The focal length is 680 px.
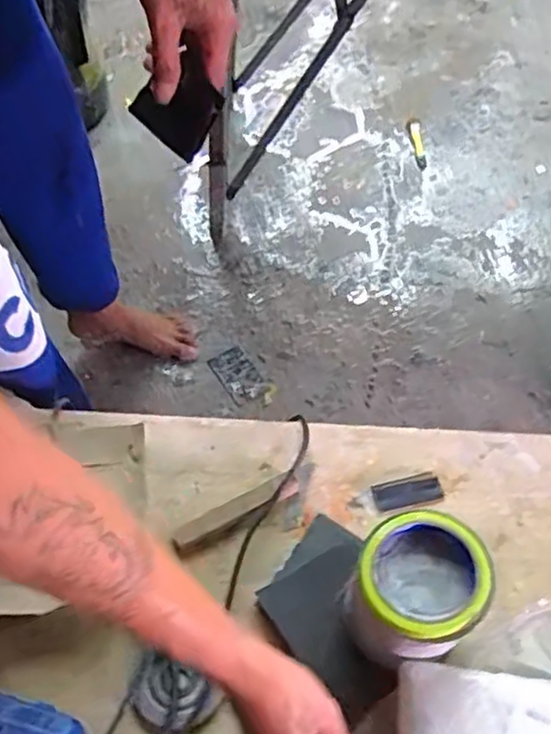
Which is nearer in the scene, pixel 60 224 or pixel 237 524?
pixel 237 524

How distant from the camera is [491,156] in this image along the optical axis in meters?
1.563

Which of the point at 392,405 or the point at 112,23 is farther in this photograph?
the point at 112,23

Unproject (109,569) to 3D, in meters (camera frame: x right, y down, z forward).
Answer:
(-0.095, 0.117, 0.379)

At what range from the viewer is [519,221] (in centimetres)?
144.2

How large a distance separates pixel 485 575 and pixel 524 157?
128.8 centimetres

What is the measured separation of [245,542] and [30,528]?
1.057 ft

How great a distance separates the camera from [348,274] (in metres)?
1.394

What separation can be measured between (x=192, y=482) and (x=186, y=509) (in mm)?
33

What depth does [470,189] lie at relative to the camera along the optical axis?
59.62 inches

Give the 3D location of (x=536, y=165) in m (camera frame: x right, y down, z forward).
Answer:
(0.576, -0.439, 1.541)

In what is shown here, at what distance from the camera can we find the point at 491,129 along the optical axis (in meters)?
1.596

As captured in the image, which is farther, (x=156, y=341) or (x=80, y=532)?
(x=156, y=341)

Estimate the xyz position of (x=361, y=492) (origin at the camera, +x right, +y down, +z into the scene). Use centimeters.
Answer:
(9.0, 13.1, 69.5)

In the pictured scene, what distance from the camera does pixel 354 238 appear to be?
1.444 meters

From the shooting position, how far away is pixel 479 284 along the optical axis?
1.374 meters

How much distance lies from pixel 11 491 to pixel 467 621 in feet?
1.086

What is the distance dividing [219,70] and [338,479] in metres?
0.396

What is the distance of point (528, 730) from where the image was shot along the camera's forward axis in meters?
0.497

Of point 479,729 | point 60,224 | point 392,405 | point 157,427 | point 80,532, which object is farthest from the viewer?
point 392,405

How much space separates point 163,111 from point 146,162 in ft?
3.192

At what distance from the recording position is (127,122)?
1.590 m

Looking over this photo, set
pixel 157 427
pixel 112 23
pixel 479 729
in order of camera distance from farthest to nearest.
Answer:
pixel 112 23 > pixel 157 427 > pixel 479 729
